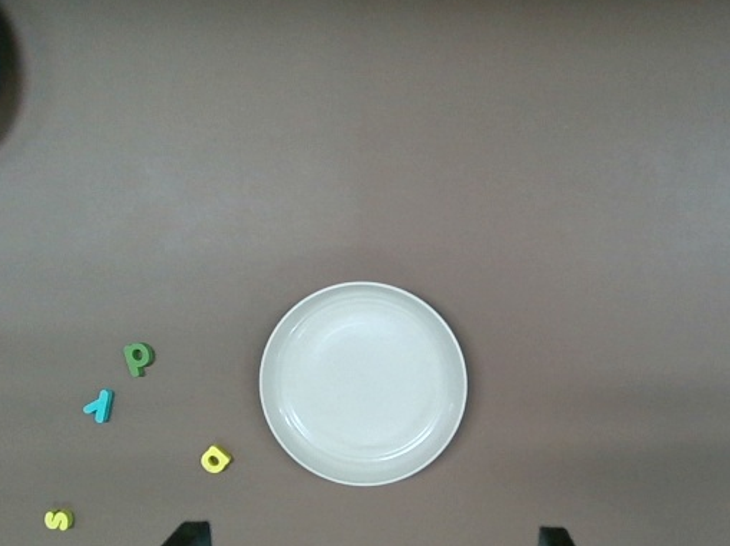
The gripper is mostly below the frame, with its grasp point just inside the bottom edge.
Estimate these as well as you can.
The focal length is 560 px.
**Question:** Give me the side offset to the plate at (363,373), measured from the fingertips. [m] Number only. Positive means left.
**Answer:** +0.038

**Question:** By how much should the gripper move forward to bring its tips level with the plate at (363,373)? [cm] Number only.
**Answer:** 38.4

